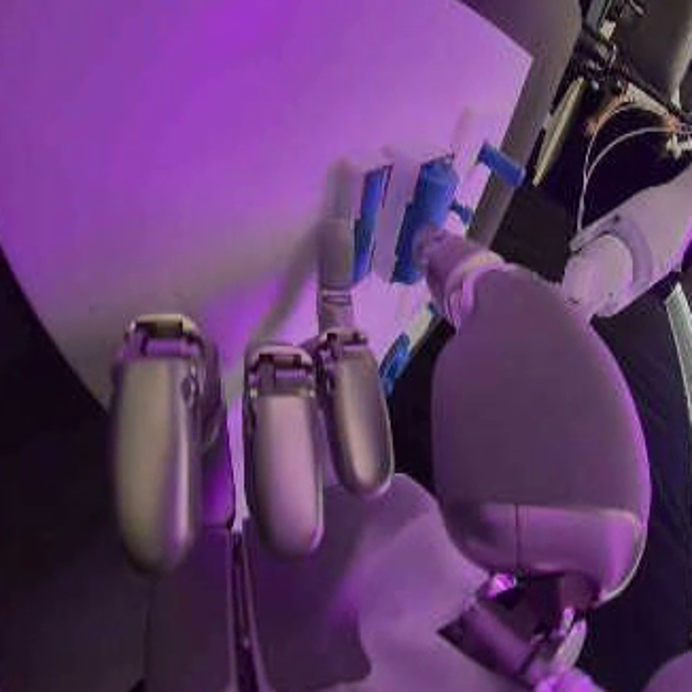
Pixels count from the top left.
1. What's the depth to the upright blue block located at column 421, row 211?
A) 14 cm
B) 28 cm
C) 20 cm
A
2. What's the depth to the longer blue block located at column 370, row 215?
A) 4 cm
B) 7 cm
C) 12 cm
C
3. What's the depth to the spot at pixel column 376, row 175?
A) 11 cm
B) 6 cm
A
4. What's the depth to the spot at pixel column 631, row 342?
A) 128 cm
B) 59 cm
C) 27 cm
D) 13 cm
A
5. What's the depth to the spot at pixel column 584, row 73?
A) 78 cm
B) 43 cm
B
